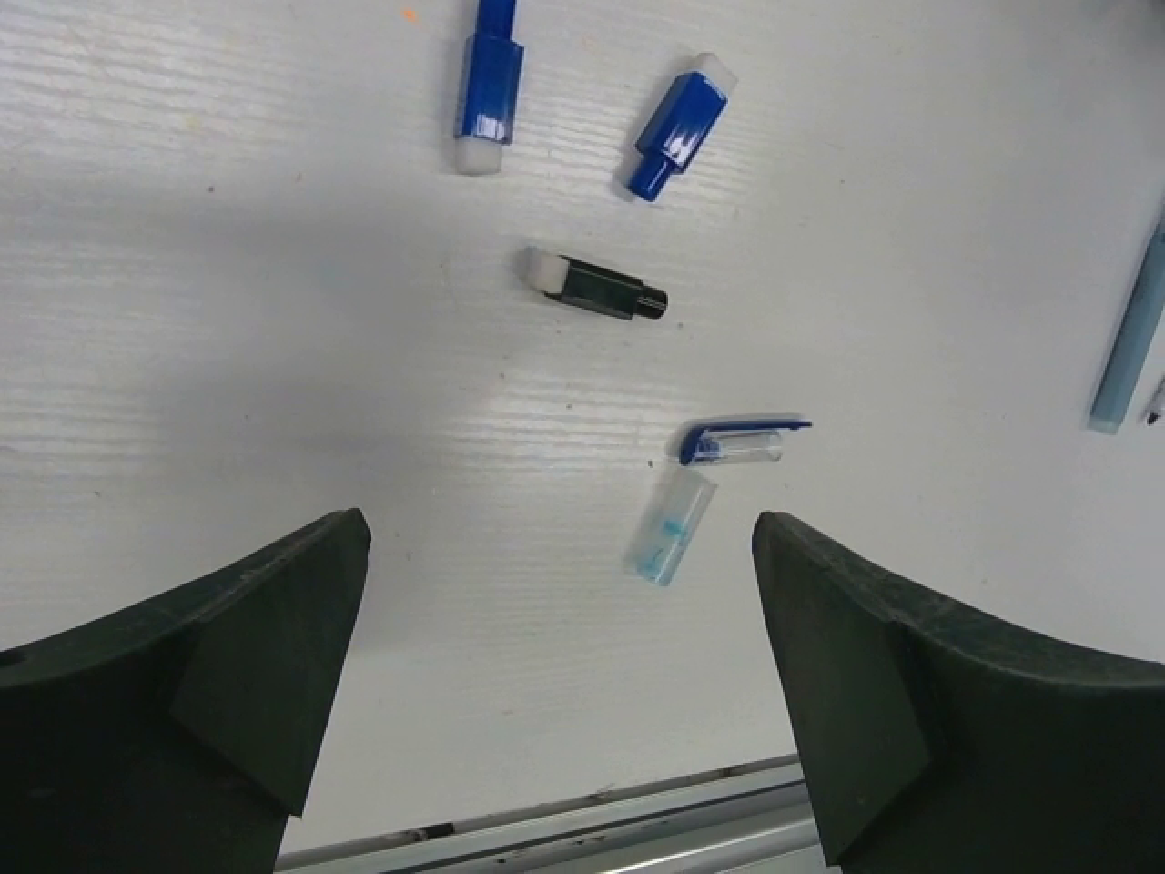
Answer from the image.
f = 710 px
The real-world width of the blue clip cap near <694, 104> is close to 14 millimeters.
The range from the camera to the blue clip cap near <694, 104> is 186 millimeters.
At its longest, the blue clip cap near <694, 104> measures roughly 44 millimeters.
